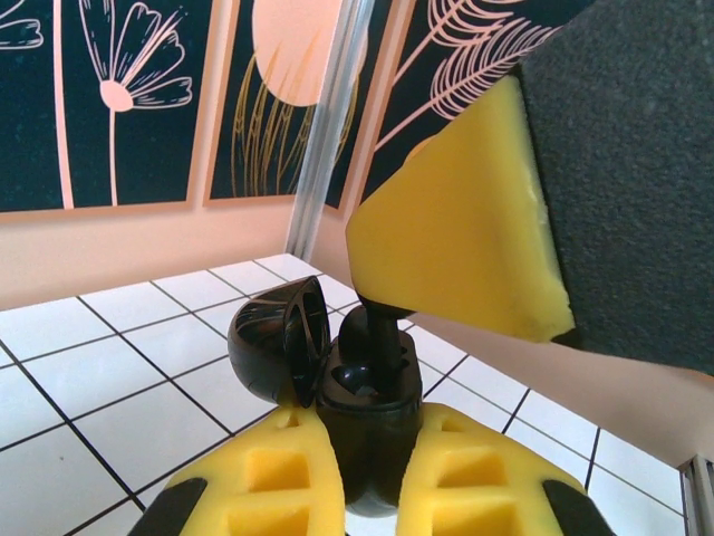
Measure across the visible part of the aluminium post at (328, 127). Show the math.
Real size ~ 5.8 cm
Endpoints: (311, 124), (341, 131)
Size in the image = sqrt((341 - 311)**2 + (131 - 124)**2) = 31 px
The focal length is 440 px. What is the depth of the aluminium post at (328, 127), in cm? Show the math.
Distance = focal length * real size / size in the image = 440 * 5.8 / 31 = 82.3 cm
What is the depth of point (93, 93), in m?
0.487
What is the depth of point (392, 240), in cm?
7.1
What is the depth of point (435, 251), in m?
0.065
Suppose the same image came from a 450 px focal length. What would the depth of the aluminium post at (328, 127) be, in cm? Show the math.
Distance = focal length * real size / size in the image = 450 * 5.8 / 31 = 84.2 cm
